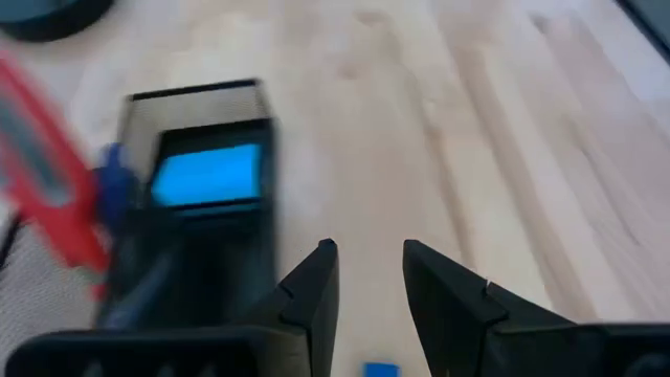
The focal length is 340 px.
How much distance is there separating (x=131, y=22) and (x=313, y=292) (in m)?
0.469

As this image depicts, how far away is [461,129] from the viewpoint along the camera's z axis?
29.6cm

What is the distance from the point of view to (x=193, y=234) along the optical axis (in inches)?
9.52

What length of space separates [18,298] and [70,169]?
0.595 ft

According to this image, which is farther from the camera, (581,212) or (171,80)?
(171,80)

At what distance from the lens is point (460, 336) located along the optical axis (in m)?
0.067

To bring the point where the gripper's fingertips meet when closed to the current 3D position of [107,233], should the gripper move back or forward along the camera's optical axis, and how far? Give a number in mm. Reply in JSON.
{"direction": "forward", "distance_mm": 59}

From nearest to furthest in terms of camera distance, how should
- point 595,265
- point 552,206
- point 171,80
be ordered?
point 595,265
point 552,206
point 171,80

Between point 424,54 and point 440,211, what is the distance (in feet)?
0.578

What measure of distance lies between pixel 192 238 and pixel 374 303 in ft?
0.444

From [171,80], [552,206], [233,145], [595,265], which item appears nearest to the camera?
[595,265]

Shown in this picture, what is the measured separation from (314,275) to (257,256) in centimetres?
18.5

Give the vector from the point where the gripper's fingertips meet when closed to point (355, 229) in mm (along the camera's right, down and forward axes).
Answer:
(3, 10, 148)

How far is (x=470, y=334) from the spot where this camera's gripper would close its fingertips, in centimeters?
4.9

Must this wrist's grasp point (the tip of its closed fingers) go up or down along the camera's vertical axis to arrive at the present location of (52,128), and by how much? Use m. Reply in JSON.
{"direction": "up", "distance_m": 0.045}

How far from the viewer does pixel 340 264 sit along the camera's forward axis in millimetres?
245

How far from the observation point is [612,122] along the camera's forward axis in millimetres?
290

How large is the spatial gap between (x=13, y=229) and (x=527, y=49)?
19.37 inches

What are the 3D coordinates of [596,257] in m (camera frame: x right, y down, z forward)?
(0.181, 0.046, 0.235)

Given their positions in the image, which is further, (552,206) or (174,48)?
(174,48)

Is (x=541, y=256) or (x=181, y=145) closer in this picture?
(x=541, y=256)

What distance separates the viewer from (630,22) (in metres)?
0.349

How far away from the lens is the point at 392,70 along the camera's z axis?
336 mm

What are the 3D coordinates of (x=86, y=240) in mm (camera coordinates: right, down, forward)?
(-121, 23, 161)

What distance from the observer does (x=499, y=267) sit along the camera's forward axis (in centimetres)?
23.6

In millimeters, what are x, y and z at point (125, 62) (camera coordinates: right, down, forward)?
(-234, -143, 369)

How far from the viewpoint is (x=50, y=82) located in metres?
0.360
